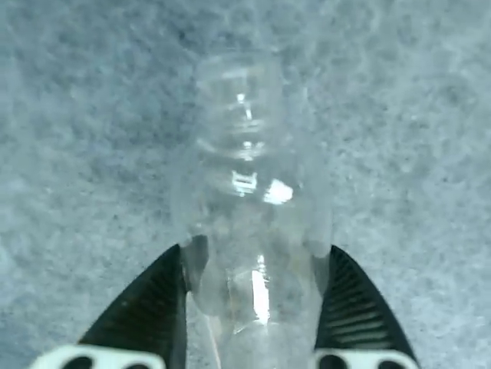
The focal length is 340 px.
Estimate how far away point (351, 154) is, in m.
0.113
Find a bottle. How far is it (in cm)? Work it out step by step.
Position in the image: (253, 203)
Endpoints: (180, 213), (328, 208)
Span in pixels = sqrt((328 - 180)^2 + (213 - 208)^2) = 148 px
Physical span ≈ 5.1 cm
Distance = focal length * physical span / span in pixels = 340 * 5.1 / 148 = 11.7 cm
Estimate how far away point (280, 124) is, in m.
0.105
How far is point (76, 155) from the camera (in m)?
0.117
